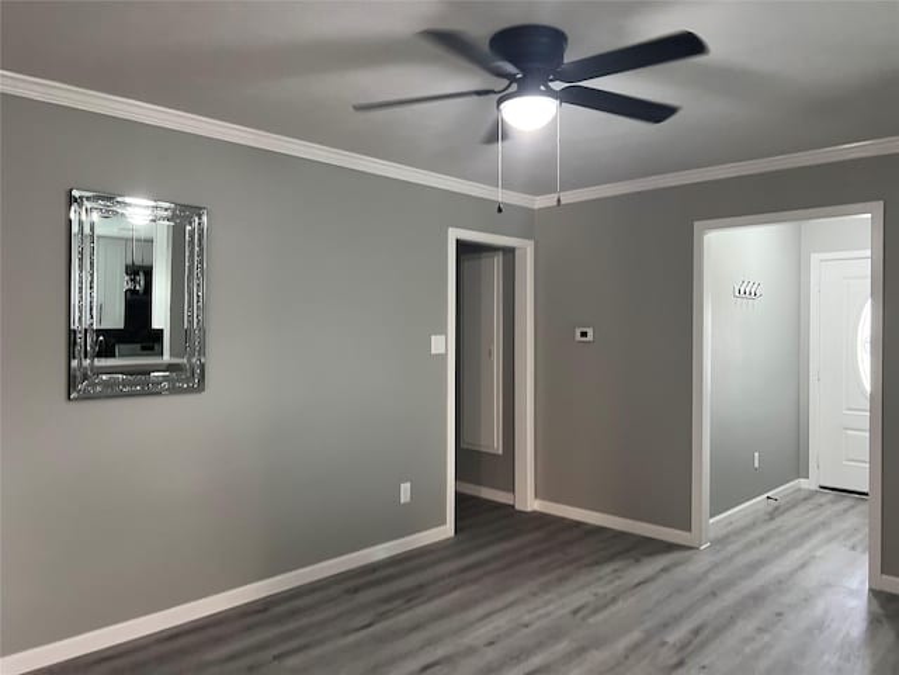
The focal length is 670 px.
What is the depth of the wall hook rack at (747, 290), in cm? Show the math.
Edges: (733, 290), (762, 290)
Physical size ≈ 22.3 cm
Size in the image = 762 - 733 = 29 px
Distance = focal length * physical size / size in the image = 670 * 22.3 / 29 = 515.2 cm
